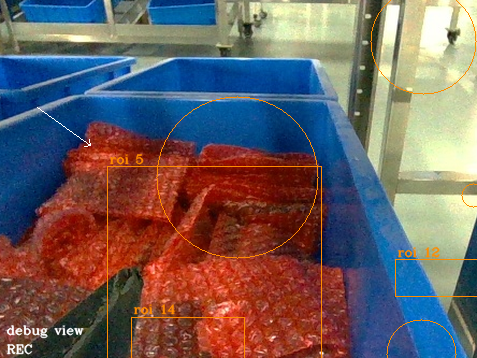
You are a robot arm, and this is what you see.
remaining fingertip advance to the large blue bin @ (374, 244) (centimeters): 9.6
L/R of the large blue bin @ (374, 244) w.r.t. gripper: right
